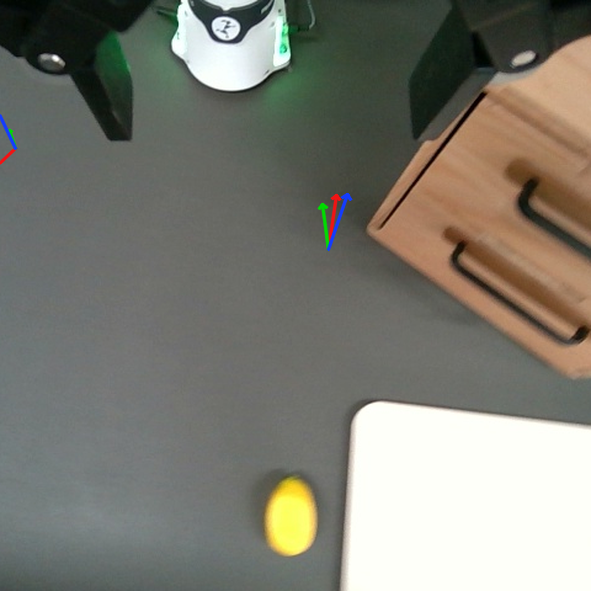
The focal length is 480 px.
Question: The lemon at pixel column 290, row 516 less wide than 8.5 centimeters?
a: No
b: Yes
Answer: b

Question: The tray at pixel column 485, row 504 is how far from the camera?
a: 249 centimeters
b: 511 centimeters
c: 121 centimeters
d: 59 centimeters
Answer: d

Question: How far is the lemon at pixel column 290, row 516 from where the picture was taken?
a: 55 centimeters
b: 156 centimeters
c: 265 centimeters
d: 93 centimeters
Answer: a

